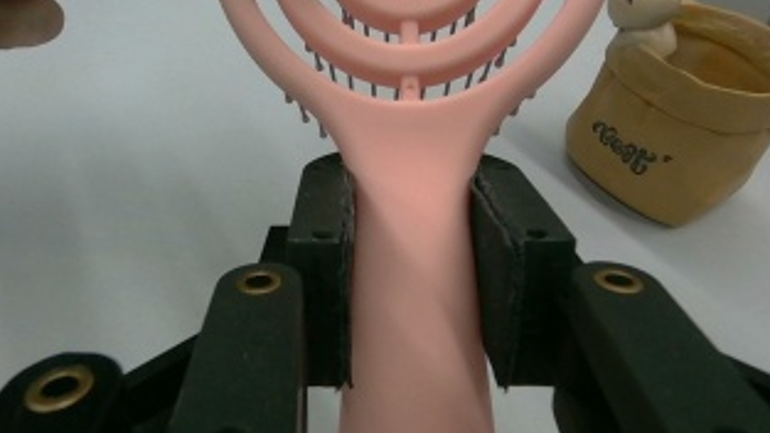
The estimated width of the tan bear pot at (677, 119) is 76 mm.
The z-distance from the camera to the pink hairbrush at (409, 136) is 80 mm.
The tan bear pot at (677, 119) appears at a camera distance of 217 mm.
